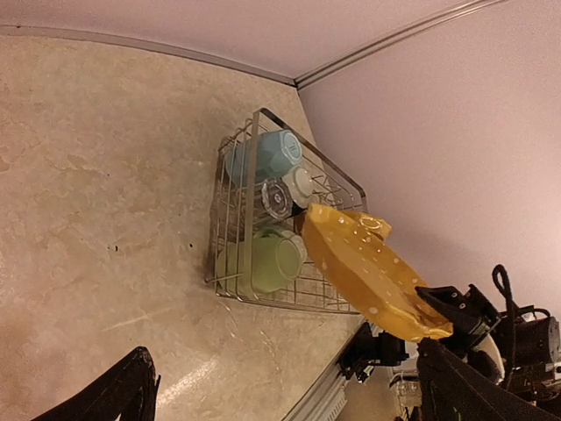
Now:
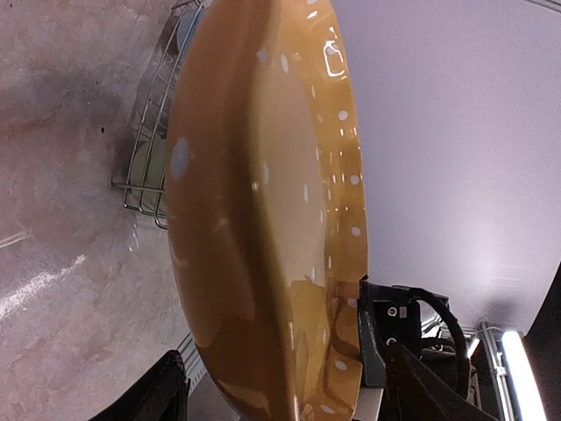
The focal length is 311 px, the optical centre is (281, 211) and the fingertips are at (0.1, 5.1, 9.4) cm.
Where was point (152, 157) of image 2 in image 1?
[228, 256]
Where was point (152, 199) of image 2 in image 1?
[232, 284]
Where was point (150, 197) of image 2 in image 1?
[231, 283]
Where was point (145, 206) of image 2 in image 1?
[230, 291]
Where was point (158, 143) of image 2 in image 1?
[231, 247]
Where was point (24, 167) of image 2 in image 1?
[139, 273]
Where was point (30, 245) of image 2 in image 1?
[150, 324]
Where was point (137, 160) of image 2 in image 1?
[219, 260]
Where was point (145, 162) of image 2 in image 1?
[225, 261]
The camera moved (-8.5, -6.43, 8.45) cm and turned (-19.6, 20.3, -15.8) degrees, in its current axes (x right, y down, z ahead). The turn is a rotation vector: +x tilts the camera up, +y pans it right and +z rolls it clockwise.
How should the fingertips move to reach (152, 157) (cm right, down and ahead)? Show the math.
Same point in image 1: (228, 256)
Lens distortion: too large to triangulate
Estimated depth ~ 28.0 cm
Right of the camera ~ -12.5 cm
Down from the camera ~ -5.2 cm
From the fingertips = (right, down, depth) - fingertips = (-12.5, -5.2, 28.0) - (0.1, 5.1, 9.4) = (-12.6, -10.3, 18.6) cm
Would the fingertips close on that exact spot? no
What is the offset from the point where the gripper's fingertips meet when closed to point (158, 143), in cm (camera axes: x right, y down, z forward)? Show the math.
Same point in image 1: (231, 247)
Lens distortion: too large to triangulate
Estimated depth ~ 28.2 cm
Right of the camera ~ -12.0 cm
Down from the camera ~ -6.6 cm
From the fingertips = (right, down, depth) - fingertips = (-12.0, -6.6, 28.2) - (0.1, 5.1, 9.4) = (-12.1, -11.7, 18.8) cm
Would the fingertips close on that exact spot? no
